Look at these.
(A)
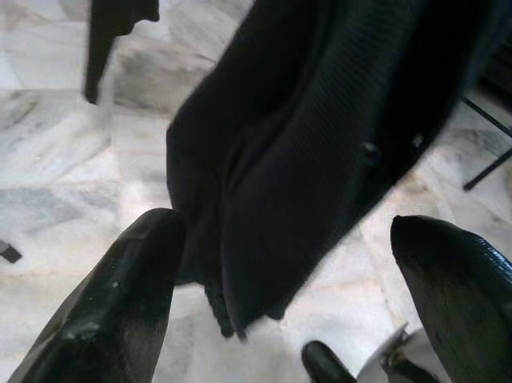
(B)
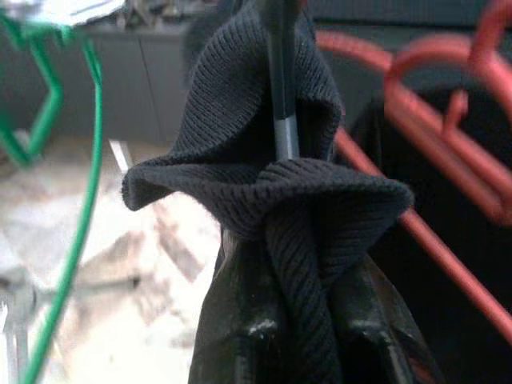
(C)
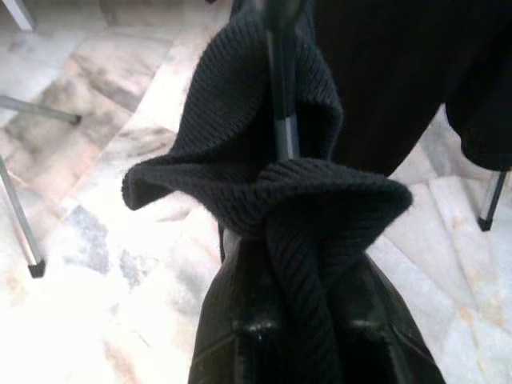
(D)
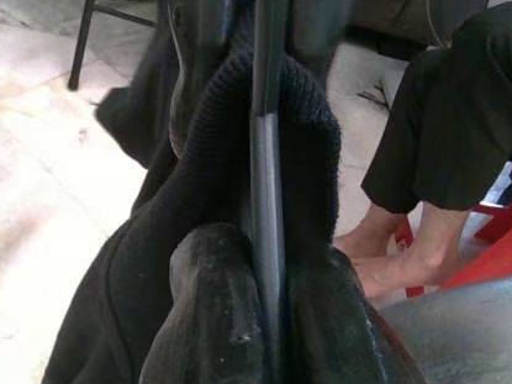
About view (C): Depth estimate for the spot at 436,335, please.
70.6 centimeters.
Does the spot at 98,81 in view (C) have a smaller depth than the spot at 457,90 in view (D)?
No.
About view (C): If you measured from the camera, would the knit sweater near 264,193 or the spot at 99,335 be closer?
The knit sweater near 264,193.
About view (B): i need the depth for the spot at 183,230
102.7 centimeters.
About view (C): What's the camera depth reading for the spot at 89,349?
64.9 centimeters.
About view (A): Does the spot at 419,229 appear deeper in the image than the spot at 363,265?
No.
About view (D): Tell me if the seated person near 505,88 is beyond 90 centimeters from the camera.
No.
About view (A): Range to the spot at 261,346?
65.9 centimeters.
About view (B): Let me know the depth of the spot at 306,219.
6.2 centimeters.
